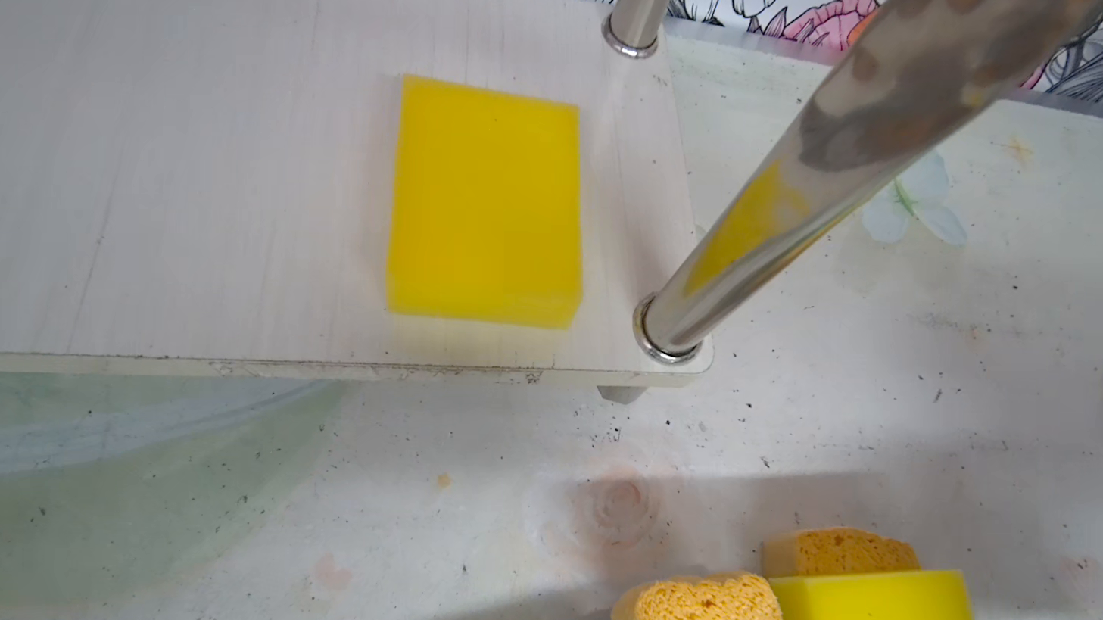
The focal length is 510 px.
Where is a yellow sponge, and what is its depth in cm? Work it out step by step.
Position in the image: (487, 164)
Endpoints: (480, 319), (501, 93)
Size in the image = sqrt((501 - 480)**2 + (319 - 93)**2) = 227 px
Actual size ~ 8.7 cm
Distance from the camera = focal length * actual size / size in the image = 510 * 8.7 / 227 = 19.5 cm
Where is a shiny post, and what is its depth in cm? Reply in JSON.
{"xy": [992, 4], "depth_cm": 9.0}
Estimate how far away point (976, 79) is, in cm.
9.4
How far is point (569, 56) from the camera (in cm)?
25.8
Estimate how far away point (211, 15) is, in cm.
22.2
